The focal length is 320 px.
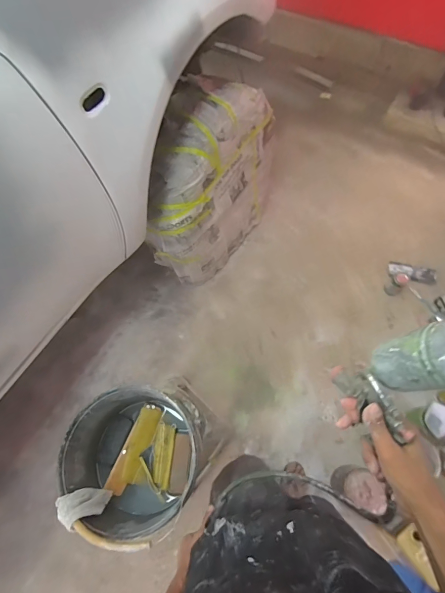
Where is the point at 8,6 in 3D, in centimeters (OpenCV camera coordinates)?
(-36.9, -50.1, 55.9)

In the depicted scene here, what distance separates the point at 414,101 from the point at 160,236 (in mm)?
1861

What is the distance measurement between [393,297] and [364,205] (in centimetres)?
61.2

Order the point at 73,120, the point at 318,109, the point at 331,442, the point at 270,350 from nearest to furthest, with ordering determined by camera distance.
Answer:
the point at 73,120 → the point at 331,442 → the point at 270,350 → the point at 318,109

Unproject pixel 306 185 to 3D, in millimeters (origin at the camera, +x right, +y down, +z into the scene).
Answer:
(512, -678, 1967)

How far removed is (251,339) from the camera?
1643mm

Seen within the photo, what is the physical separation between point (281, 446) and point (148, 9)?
5.122ft

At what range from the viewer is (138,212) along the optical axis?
1.032m

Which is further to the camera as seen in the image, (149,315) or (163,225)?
(149,315)

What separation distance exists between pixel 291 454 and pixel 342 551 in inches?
45.34

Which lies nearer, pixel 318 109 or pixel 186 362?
pixel 186 362

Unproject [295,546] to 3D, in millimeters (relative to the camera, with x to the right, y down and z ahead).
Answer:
(95, 327, 423)

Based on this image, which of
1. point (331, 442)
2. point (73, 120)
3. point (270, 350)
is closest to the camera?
point (73, 120)

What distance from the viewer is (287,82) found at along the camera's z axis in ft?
7.528

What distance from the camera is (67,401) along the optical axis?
152.1cm

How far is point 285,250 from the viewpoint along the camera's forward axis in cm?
185.9

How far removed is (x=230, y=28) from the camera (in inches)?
83.09

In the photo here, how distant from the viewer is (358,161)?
6.640 ft

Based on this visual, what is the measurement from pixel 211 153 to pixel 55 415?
1362mm

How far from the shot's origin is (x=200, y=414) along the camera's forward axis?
1.063 metres

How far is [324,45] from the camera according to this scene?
2.065 meters

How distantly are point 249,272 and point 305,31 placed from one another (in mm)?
1598

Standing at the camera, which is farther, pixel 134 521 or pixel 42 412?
pixel 42 412
